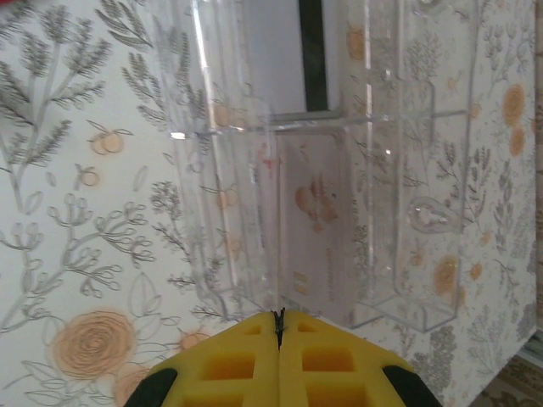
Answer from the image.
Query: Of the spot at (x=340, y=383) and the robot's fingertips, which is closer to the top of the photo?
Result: The robot's fingertips
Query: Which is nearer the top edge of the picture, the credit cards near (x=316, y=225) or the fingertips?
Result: The credit cards near (x=316, y=225)
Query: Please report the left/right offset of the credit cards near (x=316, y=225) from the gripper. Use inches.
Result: Right: 0.7 inches
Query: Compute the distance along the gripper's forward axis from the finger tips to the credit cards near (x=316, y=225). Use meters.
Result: About 0.060 meters
